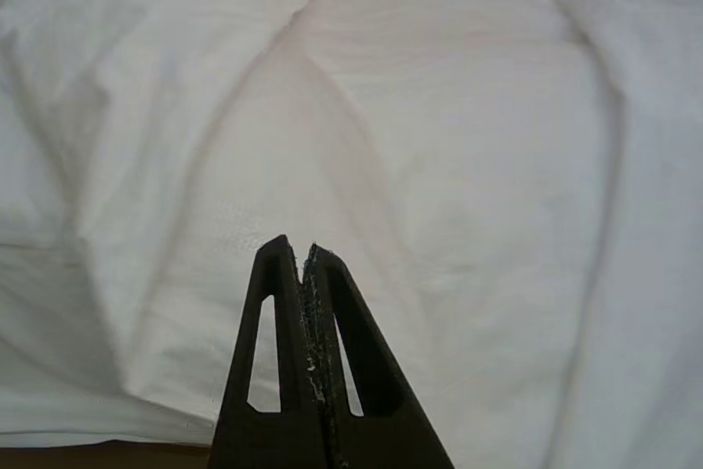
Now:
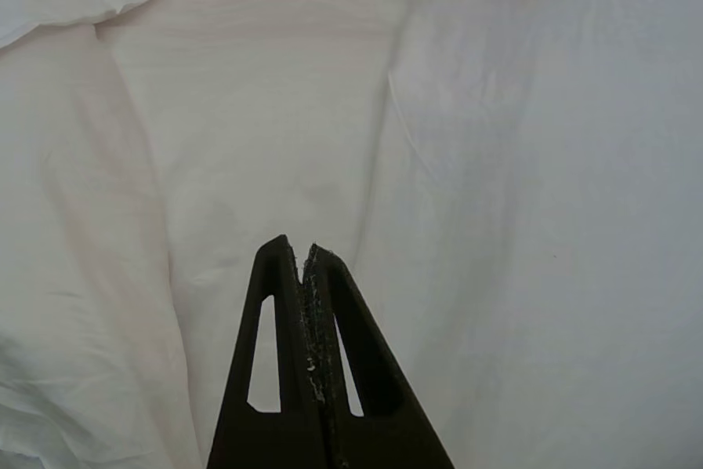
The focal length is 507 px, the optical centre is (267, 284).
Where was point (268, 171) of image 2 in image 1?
[500, 177]
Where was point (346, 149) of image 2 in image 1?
[580, 156]
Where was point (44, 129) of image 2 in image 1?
[312, 135]
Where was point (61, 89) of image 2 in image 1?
[308, 95]
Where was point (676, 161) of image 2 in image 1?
out of view
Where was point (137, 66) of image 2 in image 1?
[335, 71]
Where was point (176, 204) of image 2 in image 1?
[409, 209]
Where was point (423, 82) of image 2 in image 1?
[659, 91]
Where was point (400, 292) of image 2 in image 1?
[648, 298]
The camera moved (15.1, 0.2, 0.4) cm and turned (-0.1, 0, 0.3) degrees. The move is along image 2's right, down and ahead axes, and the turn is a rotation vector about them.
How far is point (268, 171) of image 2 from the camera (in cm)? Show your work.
Same point in image 1: (500, 177)
Lens distortion: small
With the camera's turn undone = (500, 177) rotated by (0.1, 0, -0.3) degrees = (500, 175)
Parallax in x = 500 − 268 = 232 px
Pixels from centre = 500 − 267 = 233 px
Depth = (focal length × move right − pixels from centre × move ahead) ÷ parallax = (507 × 15.1 − 233 × 0.4) ÷ 232 = (7655.7 − 93.2) ÷ 232 = 7562.5 ÷ 232 = 32.6 cm
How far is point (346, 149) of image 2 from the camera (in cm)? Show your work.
Same point in image 1: (580, 156)
Lens distortion: small
With the camera's turn undone = (580, 156) rotated by (0.1, 0, -0.3) degrees = (579, 153)
Parallax in x = 579 − 346 = 233 px
Pixels from centre = 579 − 267 = 312 px
Depth = (focal length × move right − pixels from centre × move ahead) ÷ parallax = (507 × 15.1 − 312 × 0.4) ÷ 233 = (7655.7 − 124.8) ÷ 233 = 7530.9 ÷ 233 = 32.3 cm
